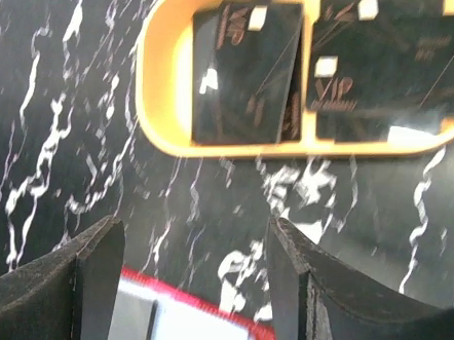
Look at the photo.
the dark card at (391, 66) distance (gripper tips): 15.5 centimetres
